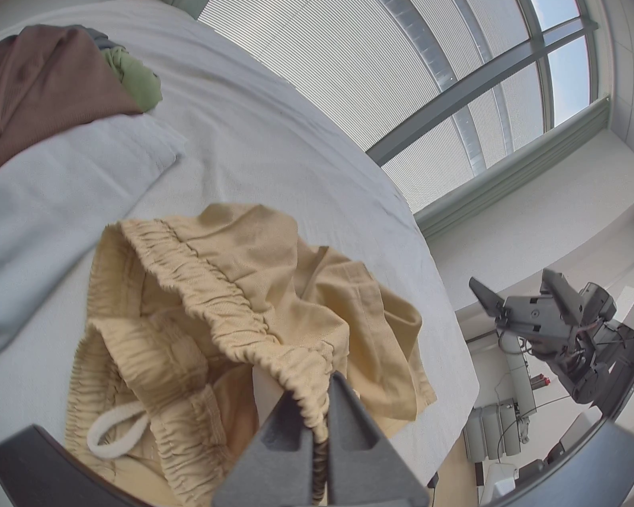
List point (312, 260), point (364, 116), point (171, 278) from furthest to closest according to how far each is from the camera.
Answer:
point (364, 116) > point (312, 260) > point (171, 278)

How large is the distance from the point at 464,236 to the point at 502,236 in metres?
0.36

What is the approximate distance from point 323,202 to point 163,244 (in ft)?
1.10

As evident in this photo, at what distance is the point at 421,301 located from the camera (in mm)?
552

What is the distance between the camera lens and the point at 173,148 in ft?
0.58

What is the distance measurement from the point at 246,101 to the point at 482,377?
9.974 feet

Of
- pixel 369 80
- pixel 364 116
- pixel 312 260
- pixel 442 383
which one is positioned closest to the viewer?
pixel 312 260

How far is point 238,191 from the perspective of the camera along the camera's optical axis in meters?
0.24

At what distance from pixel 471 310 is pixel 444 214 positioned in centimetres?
99.5

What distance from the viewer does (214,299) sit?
7.8cm

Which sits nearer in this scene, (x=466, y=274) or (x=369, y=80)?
(x=369, y=80)

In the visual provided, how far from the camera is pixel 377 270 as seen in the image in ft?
1.40

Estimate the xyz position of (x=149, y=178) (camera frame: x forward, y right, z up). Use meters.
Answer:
(0.153, -0.153, 0.071)

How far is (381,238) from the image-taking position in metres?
0.55

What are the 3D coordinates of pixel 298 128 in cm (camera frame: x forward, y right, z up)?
(52.0, -5.0, 34.4)

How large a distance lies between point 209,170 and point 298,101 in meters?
0.71

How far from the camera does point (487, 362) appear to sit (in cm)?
175.6

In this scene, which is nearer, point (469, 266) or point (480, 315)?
point (469, 266)

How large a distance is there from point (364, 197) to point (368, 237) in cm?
19.3

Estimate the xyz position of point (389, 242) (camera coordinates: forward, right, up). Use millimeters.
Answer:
(583, 209, 32)

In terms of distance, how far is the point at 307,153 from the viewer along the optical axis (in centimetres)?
46.8

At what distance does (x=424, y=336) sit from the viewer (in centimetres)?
45.1
